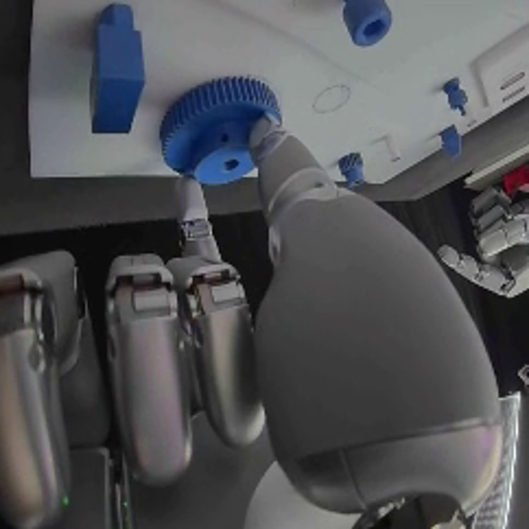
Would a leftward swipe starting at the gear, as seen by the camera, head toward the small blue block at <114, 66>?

yes

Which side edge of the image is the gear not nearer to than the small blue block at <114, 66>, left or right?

left

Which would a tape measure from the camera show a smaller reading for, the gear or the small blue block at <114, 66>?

the small blue block

